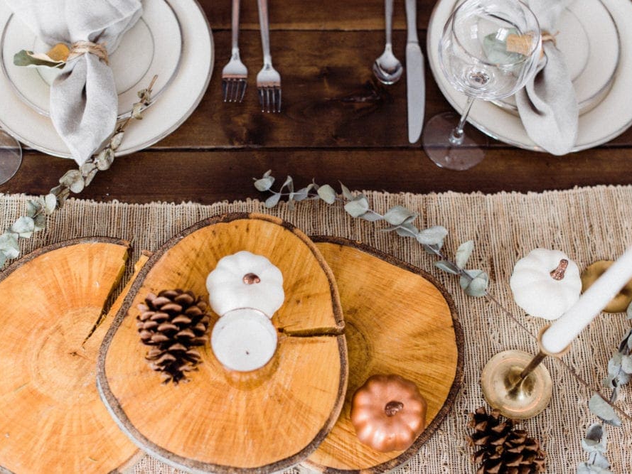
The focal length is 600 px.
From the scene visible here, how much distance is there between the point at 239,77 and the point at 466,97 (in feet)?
1.19

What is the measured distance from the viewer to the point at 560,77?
34.5 inches

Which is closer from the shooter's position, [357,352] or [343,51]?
[357,352]

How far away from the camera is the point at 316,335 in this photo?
74 cm

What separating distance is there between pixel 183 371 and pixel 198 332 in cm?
5

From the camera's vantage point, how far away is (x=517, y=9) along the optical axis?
83 cm

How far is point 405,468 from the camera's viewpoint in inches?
33.1

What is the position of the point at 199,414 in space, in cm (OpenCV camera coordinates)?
(-13, 21, 69)

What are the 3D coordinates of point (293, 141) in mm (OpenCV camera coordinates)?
(-36, -154, 969)

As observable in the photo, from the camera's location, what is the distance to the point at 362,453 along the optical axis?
763mm

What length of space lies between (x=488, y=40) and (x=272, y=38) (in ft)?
1.18

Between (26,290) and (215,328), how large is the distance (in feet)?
0.96

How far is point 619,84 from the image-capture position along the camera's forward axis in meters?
0.93

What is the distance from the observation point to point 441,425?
2.79 ft

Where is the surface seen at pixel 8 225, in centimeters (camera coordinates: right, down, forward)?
(-46, -2, 91)

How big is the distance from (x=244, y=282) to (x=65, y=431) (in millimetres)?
300

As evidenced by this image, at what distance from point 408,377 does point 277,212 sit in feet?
1.06

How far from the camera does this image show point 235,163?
96 centimetres

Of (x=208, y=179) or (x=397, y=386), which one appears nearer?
(x=397, y=386)

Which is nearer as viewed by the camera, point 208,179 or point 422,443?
point 422,443

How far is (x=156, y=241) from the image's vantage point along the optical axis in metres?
0.92
